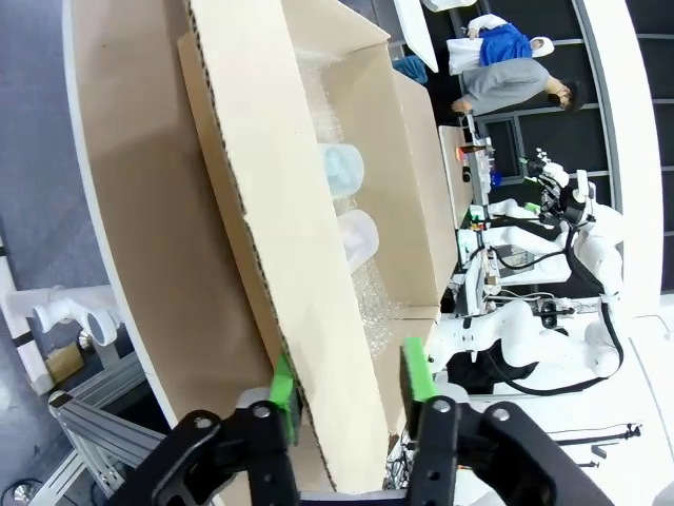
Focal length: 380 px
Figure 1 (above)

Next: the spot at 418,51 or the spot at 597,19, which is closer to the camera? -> The spot at 418,51 is the nearer one.
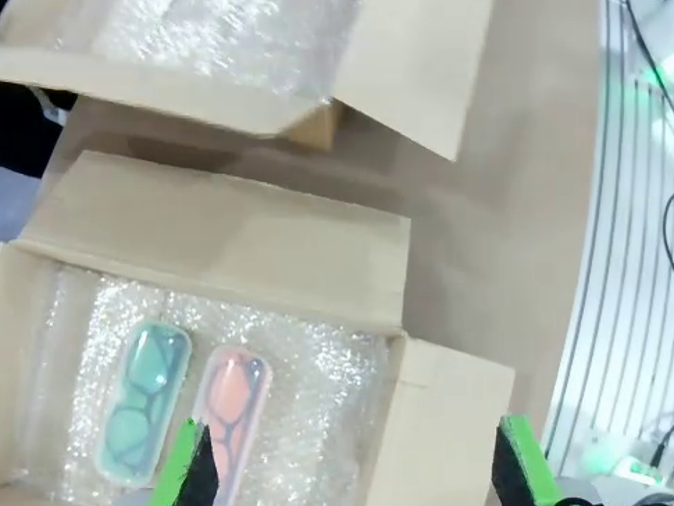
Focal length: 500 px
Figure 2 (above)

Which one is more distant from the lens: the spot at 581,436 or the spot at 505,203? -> The spot at 581,436, it's more distant.
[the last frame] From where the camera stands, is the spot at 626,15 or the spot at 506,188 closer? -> Looks like the spot at 506,188.
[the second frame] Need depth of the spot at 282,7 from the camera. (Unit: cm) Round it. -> About 49 cm.
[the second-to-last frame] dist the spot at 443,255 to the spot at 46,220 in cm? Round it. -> Best guess: 120 cm.
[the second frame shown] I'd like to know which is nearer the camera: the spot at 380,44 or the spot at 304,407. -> The spot at 380,44 is the nearer one.
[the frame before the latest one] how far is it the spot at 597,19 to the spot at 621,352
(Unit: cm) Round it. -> roughly 447 cm
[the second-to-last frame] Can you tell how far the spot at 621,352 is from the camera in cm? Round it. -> Depth: 96 cm.
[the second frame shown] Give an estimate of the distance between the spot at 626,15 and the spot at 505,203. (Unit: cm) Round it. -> Around 60 cm, point to point.
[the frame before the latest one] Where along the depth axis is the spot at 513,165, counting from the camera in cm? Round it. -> 475 cm or so.
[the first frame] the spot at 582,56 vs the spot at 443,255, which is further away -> The farther one is the spot at 582,56.
